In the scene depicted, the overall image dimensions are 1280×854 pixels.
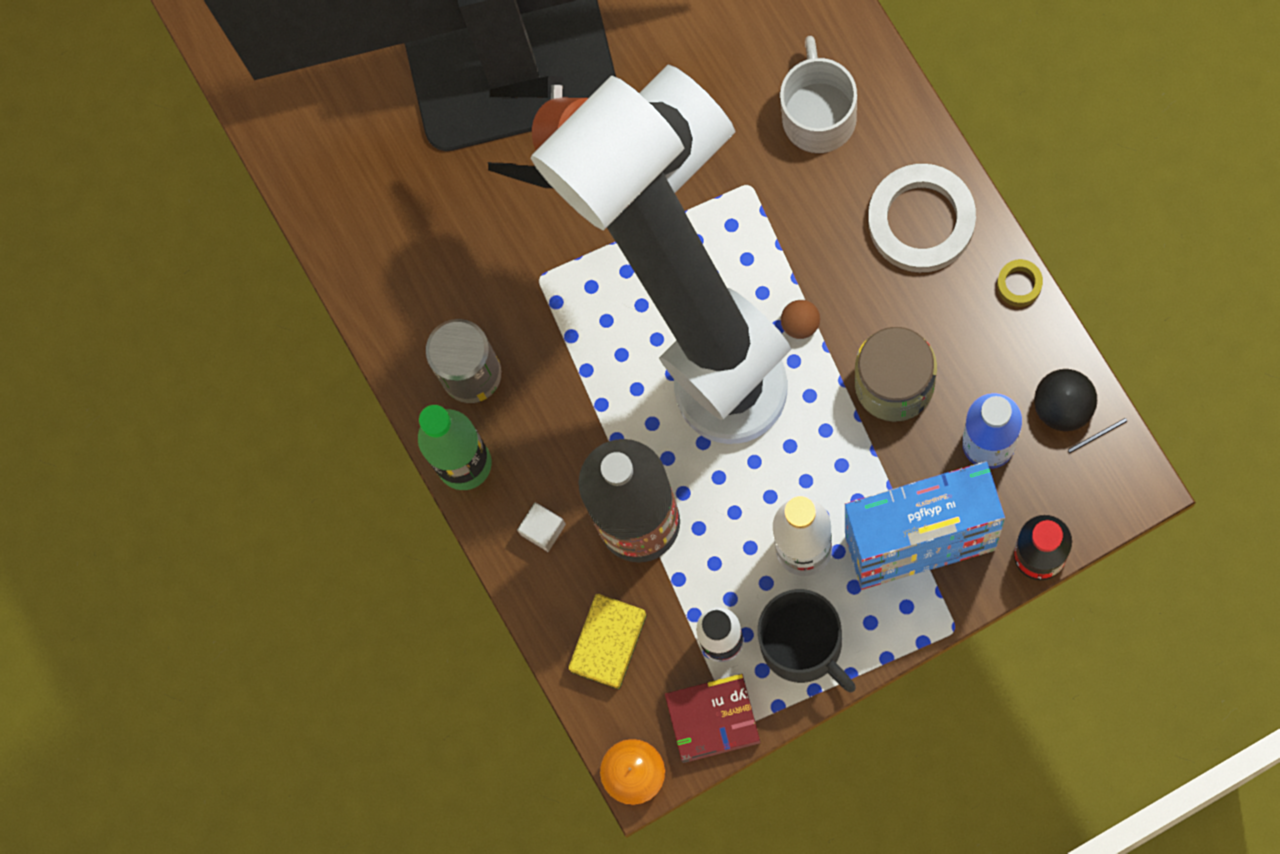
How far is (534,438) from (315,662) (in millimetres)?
964

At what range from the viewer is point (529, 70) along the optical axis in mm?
3186

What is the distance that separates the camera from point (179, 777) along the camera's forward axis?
3.980 m

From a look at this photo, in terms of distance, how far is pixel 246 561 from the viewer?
13.235 ft

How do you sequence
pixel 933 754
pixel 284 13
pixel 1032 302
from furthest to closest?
pixel 933 754 > pixel 1032 302 > pixel 284 13

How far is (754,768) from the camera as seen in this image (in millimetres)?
3927

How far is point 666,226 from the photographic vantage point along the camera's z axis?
8.708 feet

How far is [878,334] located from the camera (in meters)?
3.043

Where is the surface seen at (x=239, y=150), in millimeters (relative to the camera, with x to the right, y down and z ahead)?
(-445, -307, 3238)

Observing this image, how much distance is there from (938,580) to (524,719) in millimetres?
1023

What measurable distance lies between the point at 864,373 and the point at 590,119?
1.993 feet

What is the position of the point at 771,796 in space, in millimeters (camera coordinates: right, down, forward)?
(177, 497, 3918)

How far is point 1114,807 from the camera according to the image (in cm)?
388.2

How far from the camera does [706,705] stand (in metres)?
3.049

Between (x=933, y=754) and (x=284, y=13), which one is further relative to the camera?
(x=933, y=754)

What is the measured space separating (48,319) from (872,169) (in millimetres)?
1448

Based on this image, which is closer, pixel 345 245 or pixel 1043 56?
pixel 345 245

